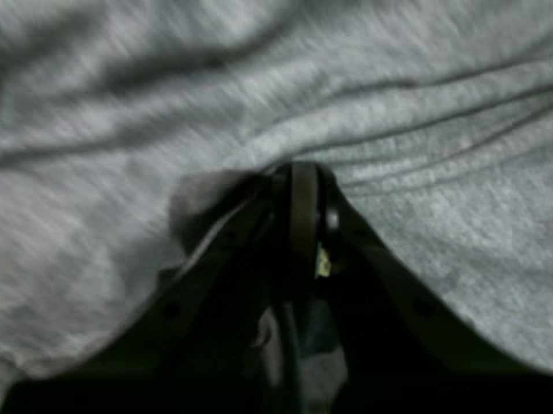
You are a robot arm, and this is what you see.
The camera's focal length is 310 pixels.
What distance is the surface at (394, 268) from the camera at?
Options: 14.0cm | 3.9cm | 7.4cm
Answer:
7.4cm
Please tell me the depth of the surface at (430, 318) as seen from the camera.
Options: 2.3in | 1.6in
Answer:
2.3in
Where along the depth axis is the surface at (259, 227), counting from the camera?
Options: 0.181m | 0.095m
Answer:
0.095m
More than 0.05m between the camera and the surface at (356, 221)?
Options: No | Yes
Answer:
Yes
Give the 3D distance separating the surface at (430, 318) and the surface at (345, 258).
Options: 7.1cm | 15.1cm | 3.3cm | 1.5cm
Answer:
3.3cm
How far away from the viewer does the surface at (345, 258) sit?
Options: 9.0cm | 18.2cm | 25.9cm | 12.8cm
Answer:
9.0cm
